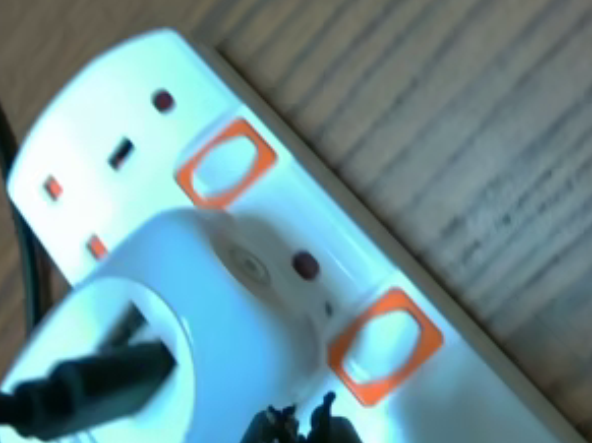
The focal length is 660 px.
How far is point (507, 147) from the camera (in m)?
0.149
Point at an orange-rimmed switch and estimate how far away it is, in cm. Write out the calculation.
Location: (389, 340)
Endpoints: (344, 382), (422, 311)
Size in the image = √((422 - 344)² + (382 - 311)²) = 105 px
Real size ≈ 2.2 cm
Distance from the camera = focal length × real size / size in the image = 660 × 2.2 / 105 = 13.8 cm
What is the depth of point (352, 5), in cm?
16.6
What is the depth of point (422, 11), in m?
0.159
